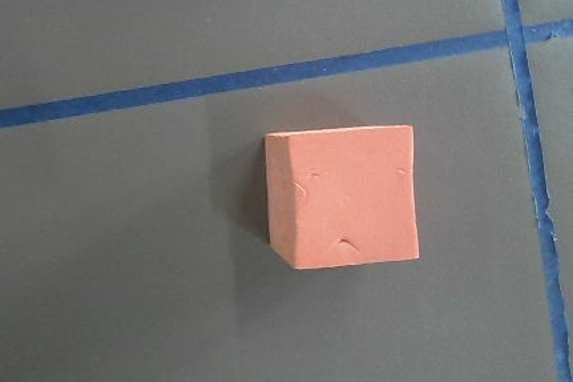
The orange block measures 6.7 cm across.
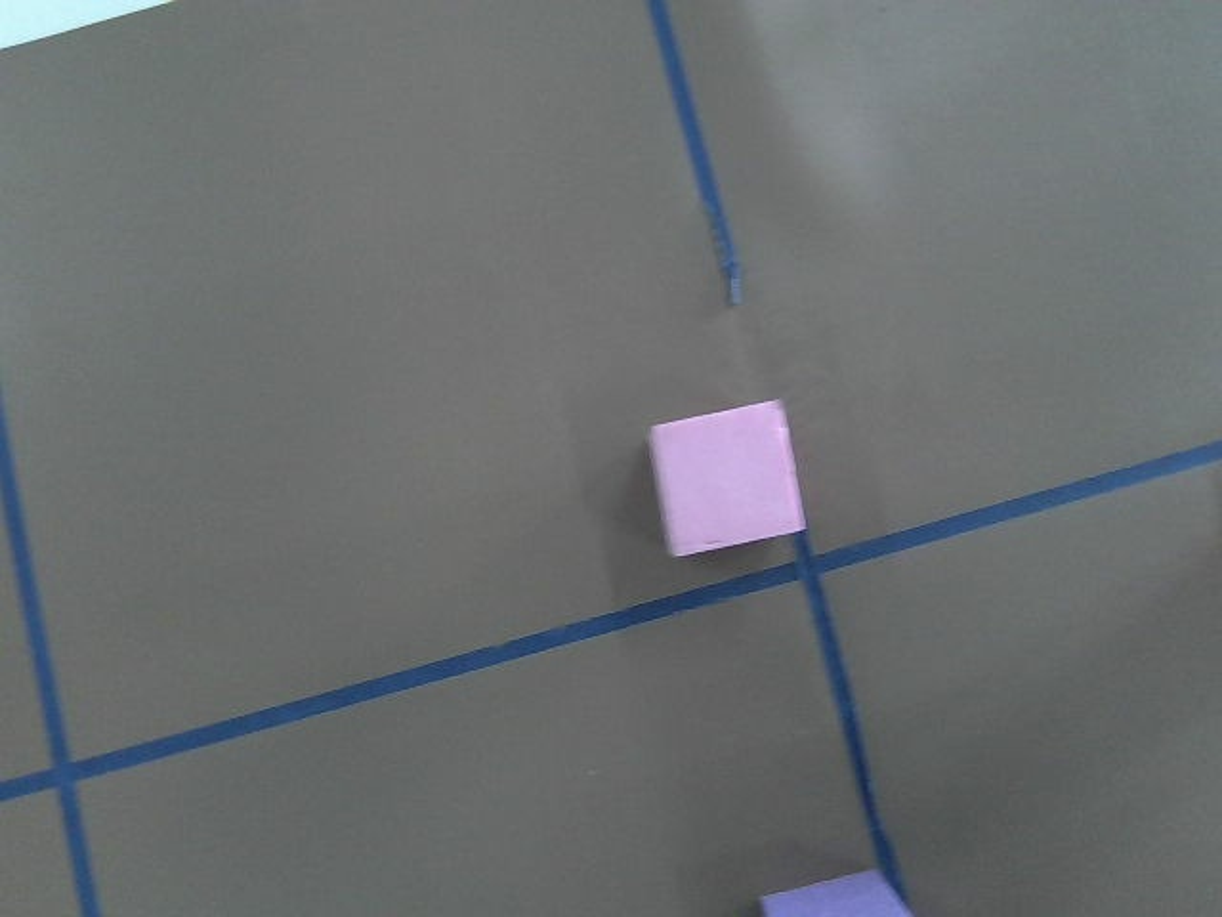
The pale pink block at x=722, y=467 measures 6.1 cm across.
